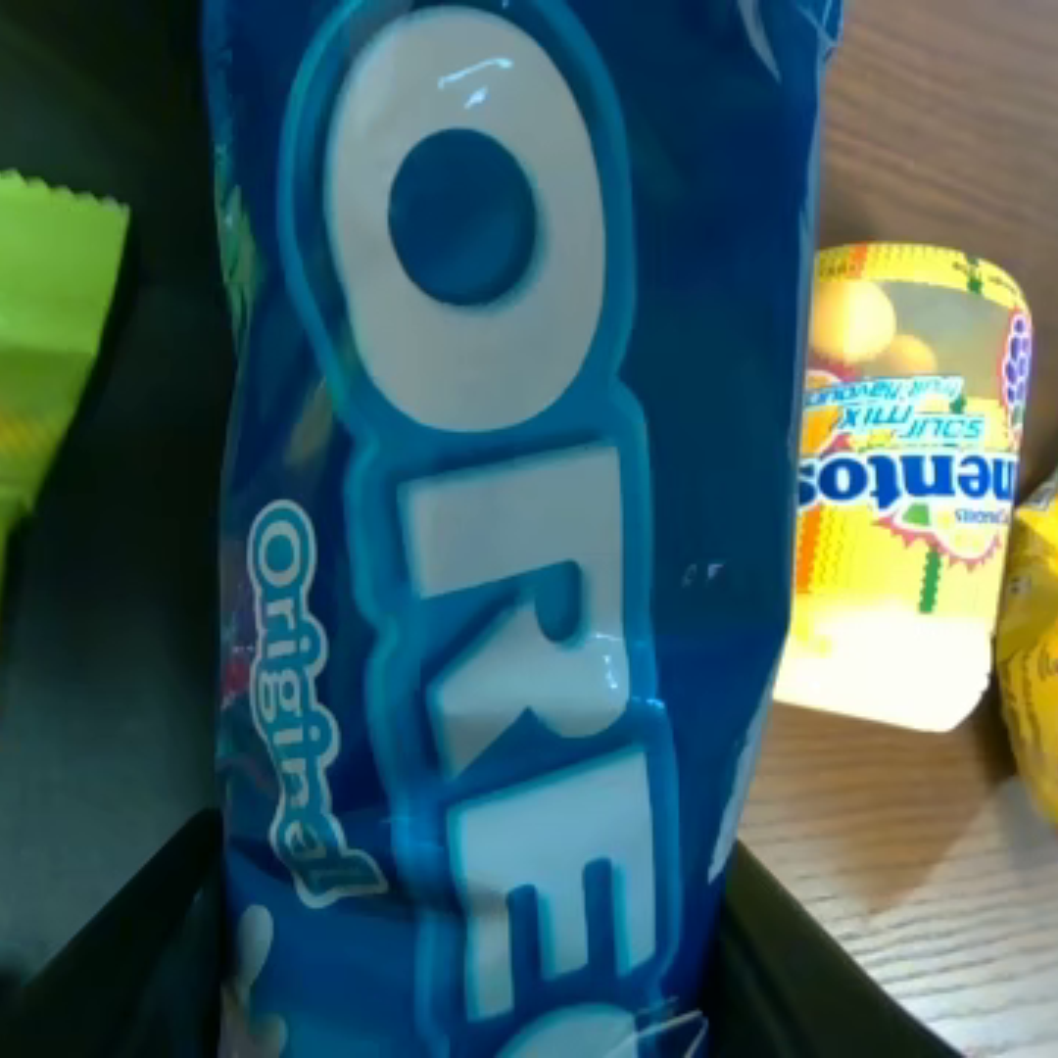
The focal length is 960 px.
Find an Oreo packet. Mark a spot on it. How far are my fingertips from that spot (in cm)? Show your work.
Where the fingertips would meet: pixel (442, 867), depth ~ 9.5 cm
Oreo packet: pixel (518, 166), depth ~ 6.6 cm
Forward = object depth - fingertip depth = 6.6 - 9.5 = -2.9 cm
Right of the fingertips ~ 0.6 cm
Down from the fingertips ~ -5.9 cm
Distance = sqrt(forward**2 + right**2 + down**2) = sqrt((-2.9)**2 + 0.6**2 + (-5.9)**2) = 6.6 cm
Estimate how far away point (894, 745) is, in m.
0.254
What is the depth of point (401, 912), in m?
0.067
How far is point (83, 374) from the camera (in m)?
0.138
